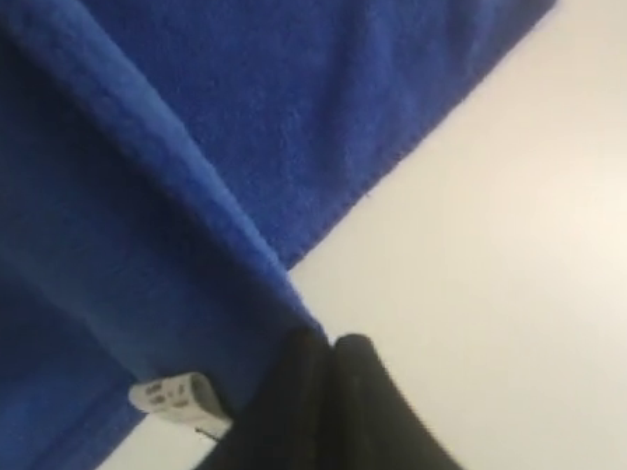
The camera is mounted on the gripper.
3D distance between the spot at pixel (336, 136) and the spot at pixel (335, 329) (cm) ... 6.5
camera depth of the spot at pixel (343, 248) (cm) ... 23.2
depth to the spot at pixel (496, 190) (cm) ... 24.8
